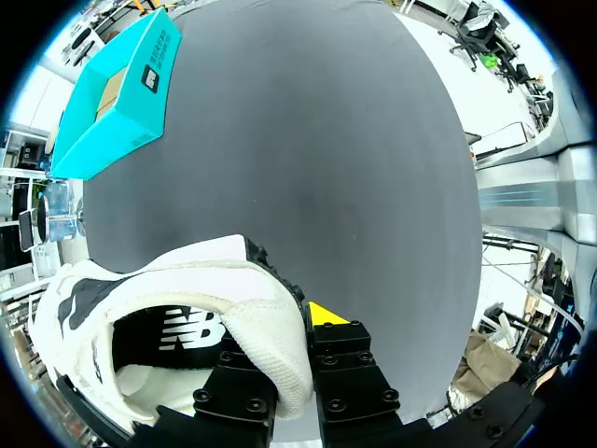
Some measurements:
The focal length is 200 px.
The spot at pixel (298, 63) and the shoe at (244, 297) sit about 406 mm from each other.
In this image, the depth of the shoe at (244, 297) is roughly 77 mm.
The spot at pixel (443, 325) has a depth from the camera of 329 mm.
